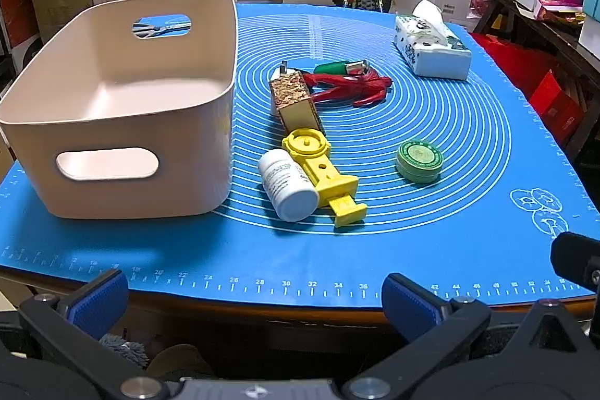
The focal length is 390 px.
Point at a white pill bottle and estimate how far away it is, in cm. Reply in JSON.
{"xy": [289, 184], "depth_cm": 31.4}
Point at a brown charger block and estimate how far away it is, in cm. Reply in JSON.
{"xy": [295, 99], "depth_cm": 37.6}
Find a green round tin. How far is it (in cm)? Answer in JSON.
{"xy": [418, 160], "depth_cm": 36.2}
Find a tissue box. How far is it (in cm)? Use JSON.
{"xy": [431, 47], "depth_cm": 50.6}
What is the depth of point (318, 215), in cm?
33.7
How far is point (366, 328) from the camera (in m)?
0.27
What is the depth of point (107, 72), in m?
0.50
